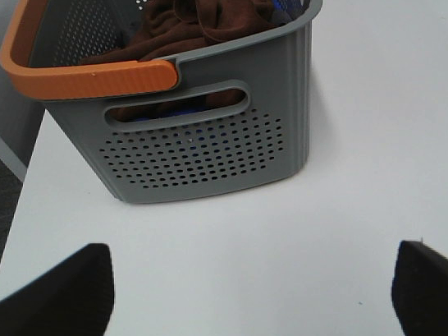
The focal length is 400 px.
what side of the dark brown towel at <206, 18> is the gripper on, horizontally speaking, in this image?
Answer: right
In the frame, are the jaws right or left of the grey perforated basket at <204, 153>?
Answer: right
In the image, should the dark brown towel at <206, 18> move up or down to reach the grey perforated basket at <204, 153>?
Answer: down
